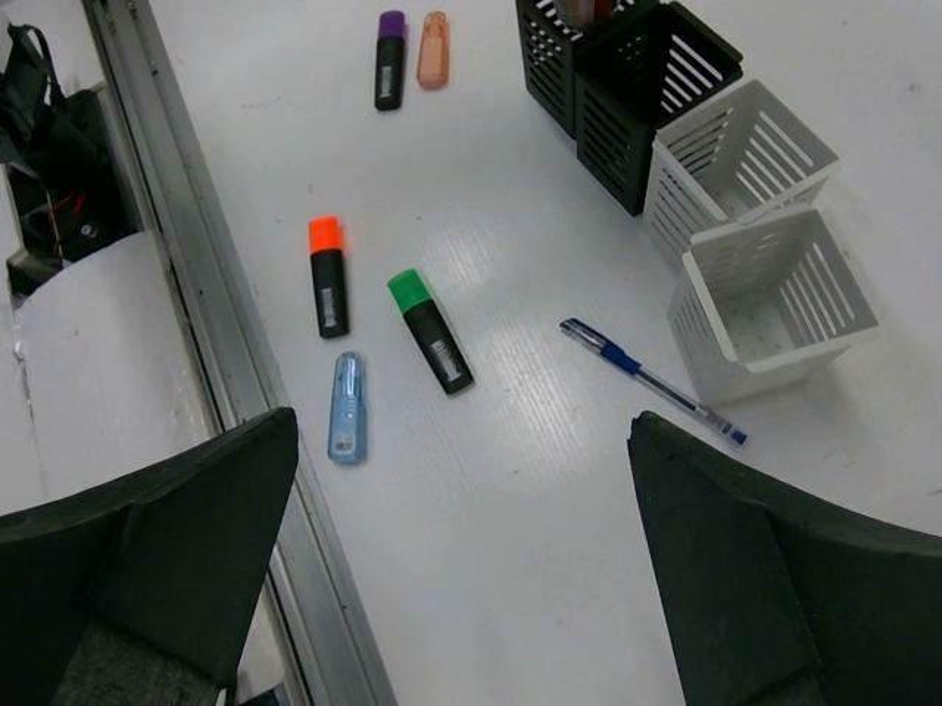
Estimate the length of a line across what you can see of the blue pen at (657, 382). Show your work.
Real size: about 14.9 cm
Edges: (564, 322), (747, 440)
Size in pixels = sqrt((747 - 564)^2 + (440 - 322)^2) = 218 px
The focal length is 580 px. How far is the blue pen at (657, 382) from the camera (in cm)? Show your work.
Depth = focal length * real size / size in pixels = 580 * 14.9 / 218 = 39.6 cm
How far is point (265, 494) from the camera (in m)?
0.129
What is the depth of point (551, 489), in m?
0.399
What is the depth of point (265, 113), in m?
0.556
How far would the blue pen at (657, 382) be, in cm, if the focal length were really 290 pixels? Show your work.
Depth = focal length * real size / size in pixels = 290 * 14.9 / 218 = 19.8 cm
